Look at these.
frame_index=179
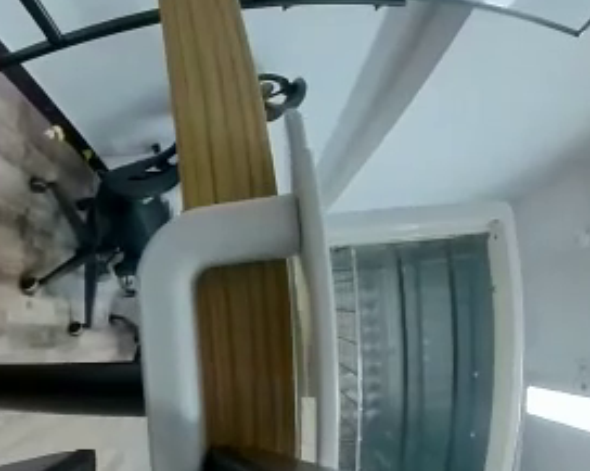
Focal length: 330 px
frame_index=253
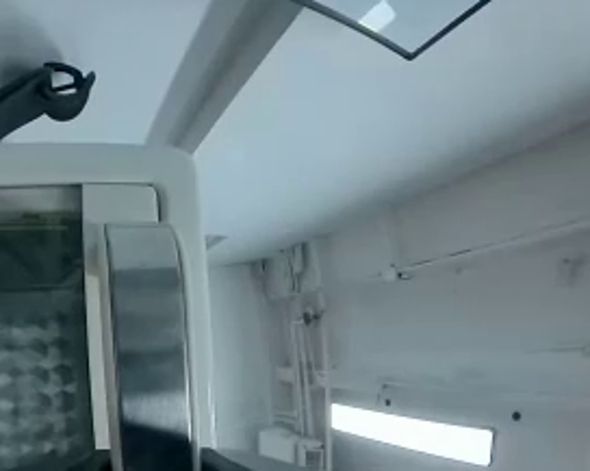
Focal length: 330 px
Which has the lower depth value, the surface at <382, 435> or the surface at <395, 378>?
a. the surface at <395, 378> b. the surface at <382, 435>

b

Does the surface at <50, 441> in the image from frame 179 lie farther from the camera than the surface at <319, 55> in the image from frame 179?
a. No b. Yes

a

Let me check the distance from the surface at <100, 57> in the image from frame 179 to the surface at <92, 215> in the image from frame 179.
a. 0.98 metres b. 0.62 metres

b

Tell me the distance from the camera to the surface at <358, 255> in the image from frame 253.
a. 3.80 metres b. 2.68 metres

b

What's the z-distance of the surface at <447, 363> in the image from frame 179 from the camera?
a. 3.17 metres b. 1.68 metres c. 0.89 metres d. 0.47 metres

d

